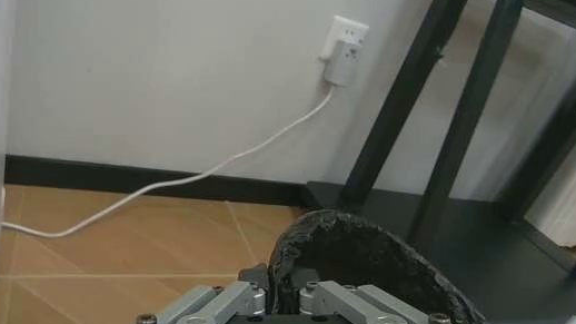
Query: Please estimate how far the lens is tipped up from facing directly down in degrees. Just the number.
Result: 66
